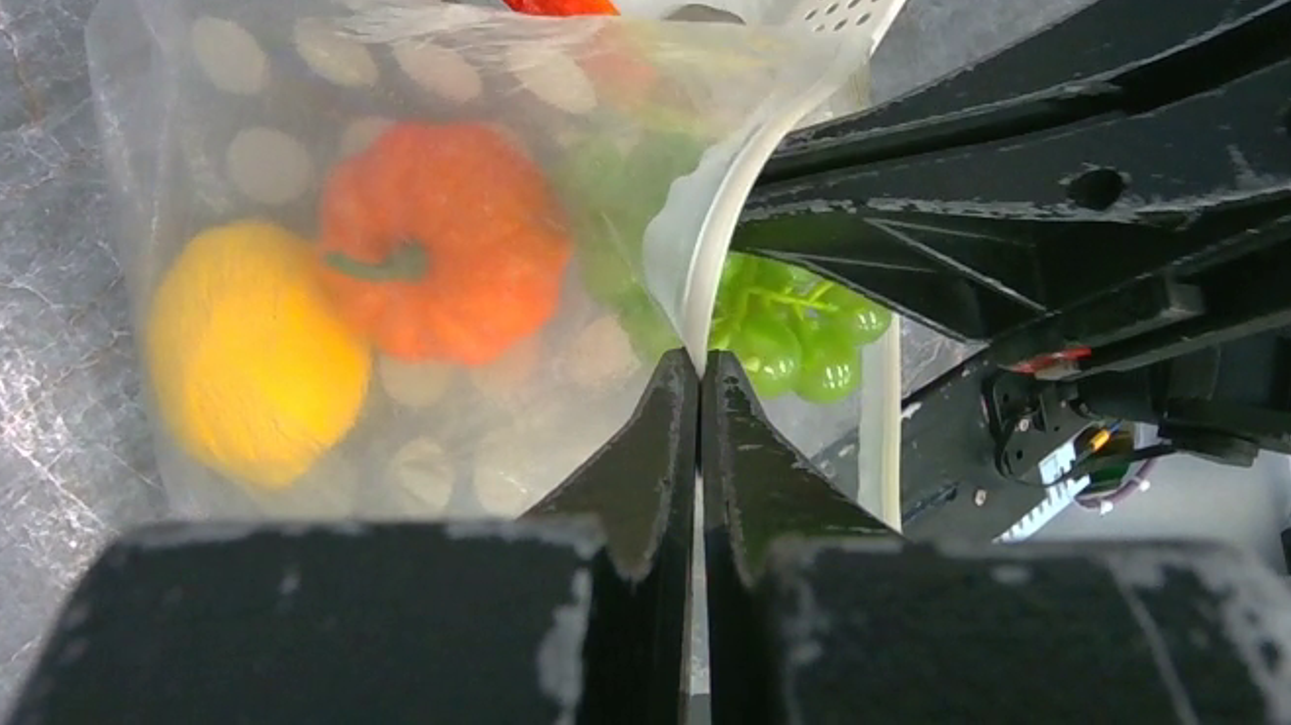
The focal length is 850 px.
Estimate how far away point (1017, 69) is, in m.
0.162
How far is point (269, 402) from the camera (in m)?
0.259
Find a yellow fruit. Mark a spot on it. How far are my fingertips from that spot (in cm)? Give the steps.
Where the fingertips would meet: at (701, 364), depth ≈ 14.9 cm
Yellow fruit: at (257, 361), depth ≈ 25.9 cm
Ahead = object depth - fingertip depth = 25.9 - 14.9 = 11.0 cm
Right of the fingertips ≈ -13.8 cm
Down from the fingertips ≈ 1.3 cm
Distance = sqrt(ahead^2 + right^2 + down^2) = sqrt(11.0^2 + (-13.8)^2 + 1.3^2) = 17.7 cm
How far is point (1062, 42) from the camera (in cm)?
16.0
